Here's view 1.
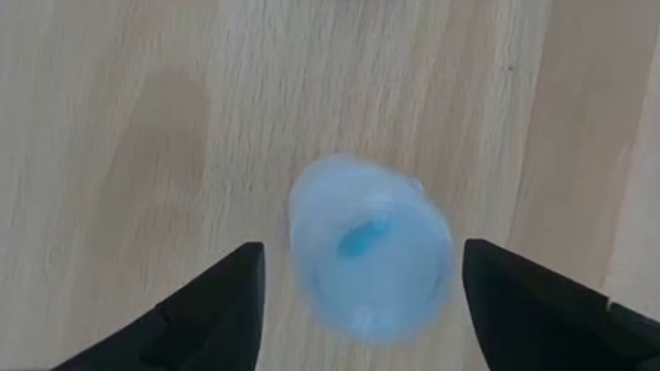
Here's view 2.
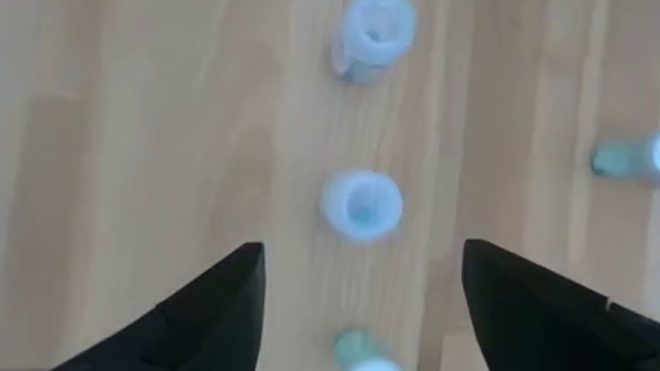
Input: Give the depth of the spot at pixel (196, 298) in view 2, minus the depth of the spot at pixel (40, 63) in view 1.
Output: -65 mm
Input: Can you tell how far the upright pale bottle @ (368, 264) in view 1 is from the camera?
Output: 97 mm
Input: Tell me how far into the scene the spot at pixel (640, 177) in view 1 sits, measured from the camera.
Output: 212 mm
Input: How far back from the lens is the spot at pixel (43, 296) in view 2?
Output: 303 mm
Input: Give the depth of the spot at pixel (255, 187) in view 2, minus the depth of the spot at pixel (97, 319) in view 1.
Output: 122 mm
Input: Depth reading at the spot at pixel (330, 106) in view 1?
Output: 151 mm
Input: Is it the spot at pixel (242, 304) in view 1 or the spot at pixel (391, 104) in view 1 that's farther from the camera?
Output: The spot at pixel (391, 104) in view 1
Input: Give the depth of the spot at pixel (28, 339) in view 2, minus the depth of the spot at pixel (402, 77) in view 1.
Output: 149 mm
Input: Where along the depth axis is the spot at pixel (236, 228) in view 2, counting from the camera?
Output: 273 mm
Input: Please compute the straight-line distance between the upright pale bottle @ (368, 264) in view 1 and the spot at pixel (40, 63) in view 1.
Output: 115 mm
